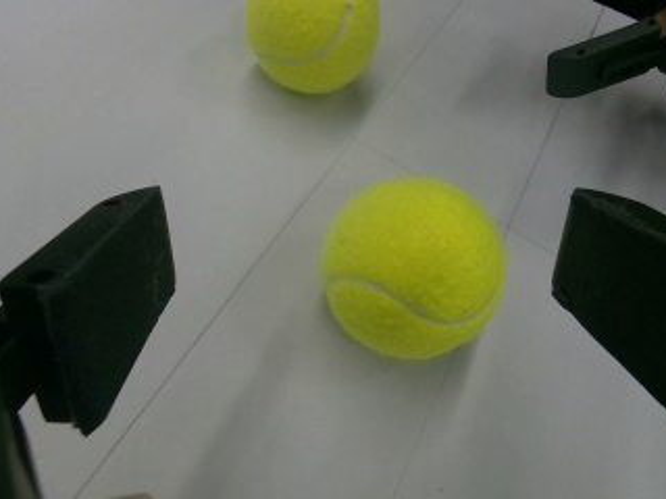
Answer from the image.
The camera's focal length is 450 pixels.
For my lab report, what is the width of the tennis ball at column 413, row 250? Maybe 6.1 cm.
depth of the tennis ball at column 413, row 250 Roughly 13.8 cm from the viewpoint.
